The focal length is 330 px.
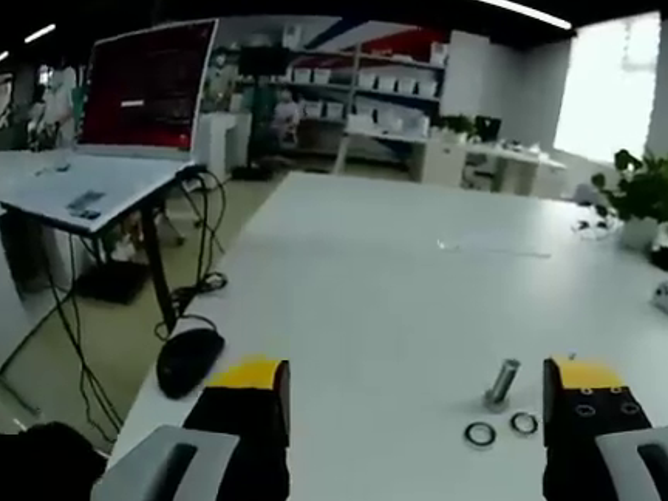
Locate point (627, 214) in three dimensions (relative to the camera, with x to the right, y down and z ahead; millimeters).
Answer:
(901, -93, 712)

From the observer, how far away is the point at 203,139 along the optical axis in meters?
3.42

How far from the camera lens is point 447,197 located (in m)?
1.13

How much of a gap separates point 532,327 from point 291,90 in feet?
19.87

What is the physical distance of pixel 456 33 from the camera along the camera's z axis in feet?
15.25

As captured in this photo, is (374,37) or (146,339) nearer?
(146,339)

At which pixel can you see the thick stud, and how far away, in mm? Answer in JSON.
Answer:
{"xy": [501, 384], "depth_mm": 313}

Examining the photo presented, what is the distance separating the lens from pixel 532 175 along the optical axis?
306.8 cm

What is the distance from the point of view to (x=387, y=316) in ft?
1.62

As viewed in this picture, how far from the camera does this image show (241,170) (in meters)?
4.29

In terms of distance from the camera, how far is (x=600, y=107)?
2.62 m

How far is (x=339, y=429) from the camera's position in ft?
1.02

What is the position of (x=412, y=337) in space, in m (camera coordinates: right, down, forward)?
(0.107, 0.127, 0.448)

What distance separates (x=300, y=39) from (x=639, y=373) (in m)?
6.56

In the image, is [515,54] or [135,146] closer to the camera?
[135,146]

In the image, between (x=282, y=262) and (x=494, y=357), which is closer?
(x=494, y=357)

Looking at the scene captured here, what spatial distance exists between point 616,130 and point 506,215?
3.02m

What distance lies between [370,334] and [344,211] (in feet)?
1.69
